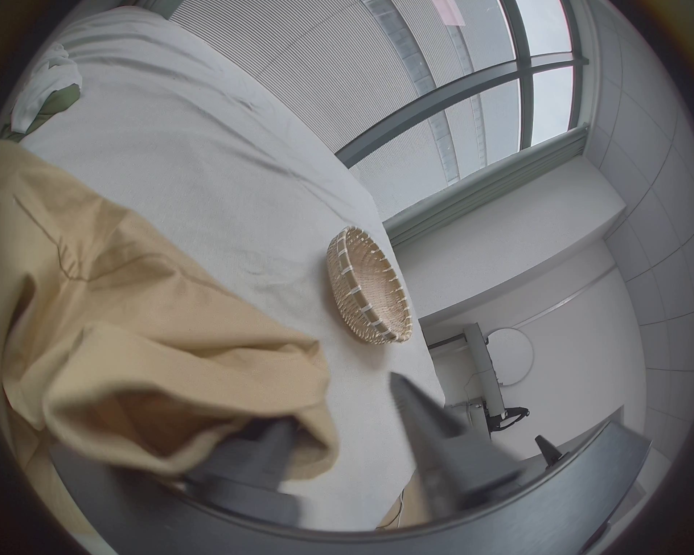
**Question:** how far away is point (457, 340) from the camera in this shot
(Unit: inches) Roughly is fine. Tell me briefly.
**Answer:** 73 in.

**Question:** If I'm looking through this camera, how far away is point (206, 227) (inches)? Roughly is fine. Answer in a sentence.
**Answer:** It's 8 in away.

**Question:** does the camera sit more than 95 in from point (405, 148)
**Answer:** Nope.

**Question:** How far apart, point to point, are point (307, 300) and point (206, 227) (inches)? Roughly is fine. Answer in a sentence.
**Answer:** The distance is about 7 in.

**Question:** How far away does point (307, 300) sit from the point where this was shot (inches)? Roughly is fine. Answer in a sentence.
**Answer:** Point (307, 300) sits about 11 in away.

